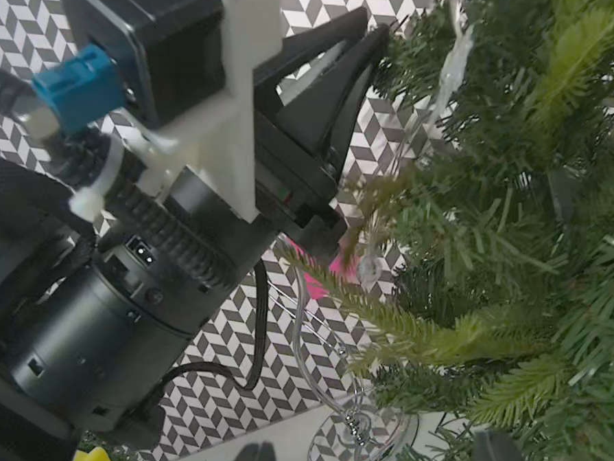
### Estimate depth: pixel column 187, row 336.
19.6 centimeters

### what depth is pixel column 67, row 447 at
18.7 centimeters

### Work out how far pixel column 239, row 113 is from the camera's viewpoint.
14.1 centimeters

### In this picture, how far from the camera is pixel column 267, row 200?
18.2 centimeters

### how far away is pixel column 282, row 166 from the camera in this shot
18.3 centimeters

